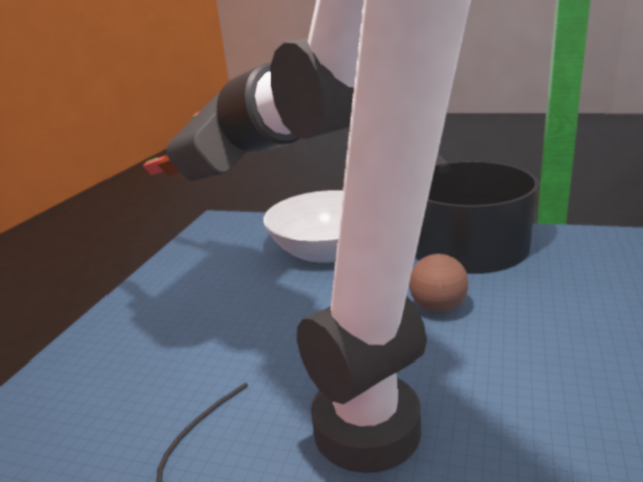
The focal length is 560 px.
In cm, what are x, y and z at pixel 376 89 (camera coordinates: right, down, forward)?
(2.9, -8.0, 29.8)

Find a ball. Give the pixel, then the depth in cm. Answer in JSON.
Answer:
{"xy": [438, 283], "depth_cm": 60.8}

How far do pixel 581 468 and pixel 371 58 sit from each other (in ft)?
1.167

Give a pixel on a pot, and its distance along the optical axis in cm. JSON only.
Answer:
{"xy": [479, 226], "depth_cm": 68.5}

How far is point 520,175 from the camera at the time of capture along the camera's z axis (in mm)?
775

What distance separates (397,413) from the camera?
18.16 inches

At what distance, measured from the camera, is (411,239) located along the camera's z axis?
36.1cm

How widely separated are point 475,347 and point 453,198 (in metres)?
0.317

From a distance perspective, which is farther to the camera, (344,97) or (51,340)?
(51,340)

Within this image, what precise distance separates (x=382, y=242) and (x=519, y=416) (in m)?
0.248

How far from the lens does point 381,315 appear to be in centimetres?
39.5

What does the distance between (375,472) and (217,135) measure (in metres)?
0.317

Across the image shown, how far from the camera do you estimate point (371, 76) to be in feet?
0.972

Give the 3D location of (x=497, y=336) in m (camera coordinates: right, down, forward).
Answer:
(0.187, 0.102, 0.597)

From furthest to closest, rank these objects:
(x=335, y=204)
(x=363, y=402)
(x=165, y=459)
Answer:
1. (x=335, y=204)
2. (x=165, y=459)
3. (x=363, y=402)

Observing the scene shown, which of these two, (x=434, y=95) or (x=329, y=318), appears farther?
(x=329, y=318)

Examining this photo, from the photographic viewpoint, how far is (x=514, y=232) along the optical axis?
0.700m

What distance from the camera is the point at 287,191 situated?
2979mm

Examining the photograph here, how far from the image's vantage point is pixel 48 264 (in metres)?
2.432
